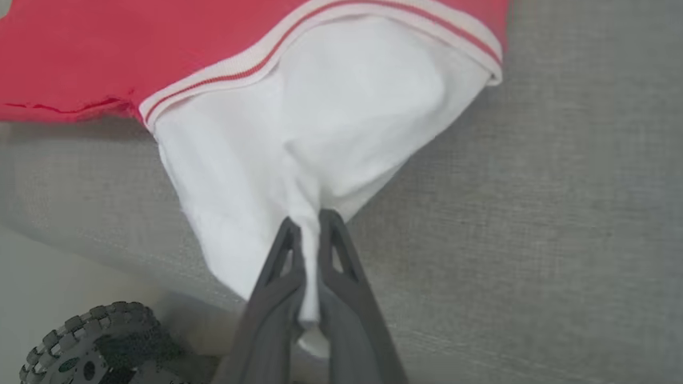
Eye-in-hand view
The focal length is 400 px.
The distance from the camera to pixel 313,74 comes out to 12.2 centimetres.
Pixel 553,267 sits 14.3 centimetres from the camera.
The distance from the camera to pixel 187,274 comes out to 20.5 centimetres.
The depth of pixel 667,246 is 13.1 centimetres.
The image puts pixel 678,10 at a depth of 13.6 centimetres.
